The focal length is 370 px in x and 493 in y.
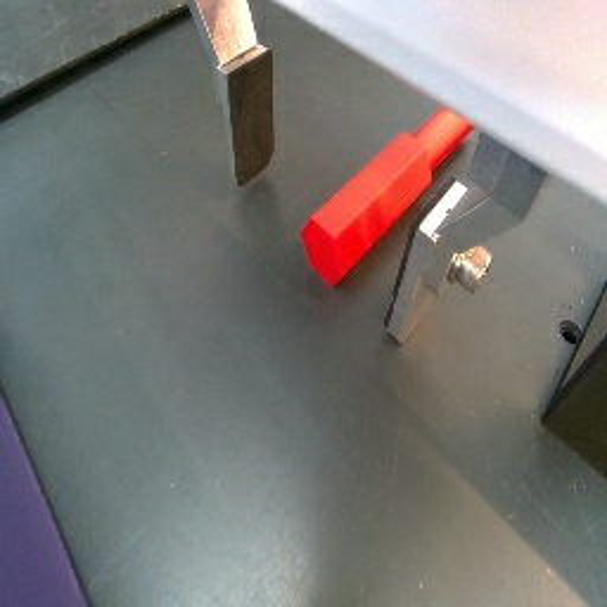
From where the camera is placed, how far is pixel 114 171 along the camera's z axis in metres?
0.181

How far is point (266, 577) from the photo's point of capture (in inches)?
3.87

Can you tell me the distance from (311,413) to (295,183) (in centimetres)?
8.6

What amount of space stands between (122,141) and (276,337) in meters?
0.127

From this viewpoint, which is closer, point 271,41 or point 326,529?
point 326,529

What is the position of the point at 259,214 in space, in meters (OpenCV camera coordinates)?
(-0.016, -0.030, 0.163)

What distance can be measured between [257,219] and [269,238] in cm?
1.1

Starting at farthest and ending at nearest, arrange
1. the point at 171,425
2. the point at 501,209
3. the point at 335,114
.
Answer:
the point at 335,114
the point at 171,425
the point at 501,209

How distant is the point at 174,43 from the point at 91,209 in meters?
0.120

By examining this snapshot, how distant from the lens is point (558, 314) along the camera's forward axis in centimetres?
13.2

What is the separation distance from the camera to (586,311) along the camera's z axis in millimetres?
133

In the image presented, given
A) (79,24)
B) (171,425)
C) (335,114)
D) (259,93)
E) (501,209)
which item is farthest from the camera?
(79,24)

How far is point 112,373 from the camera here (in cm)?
12.9

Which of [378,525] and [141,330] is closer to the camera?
[378,525]

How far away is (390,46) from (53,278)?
0.472 feet

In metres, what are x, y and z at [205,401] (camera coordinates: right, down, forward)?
(-0.030, 0.024, 0.123)

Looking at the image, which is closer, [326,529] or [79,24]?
[326,529]

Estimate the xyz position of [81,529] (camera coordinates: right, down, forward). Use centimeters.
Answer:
(-6.2, 4.8, 10.5)

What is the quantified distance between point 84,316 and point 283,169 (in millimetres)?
98

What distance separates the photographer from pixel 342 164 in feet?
0.579

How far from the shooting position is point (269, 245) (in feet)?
0.505

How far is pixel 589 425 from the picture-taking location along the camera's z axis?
0.102m

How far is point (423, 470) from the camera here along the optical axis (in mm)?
109
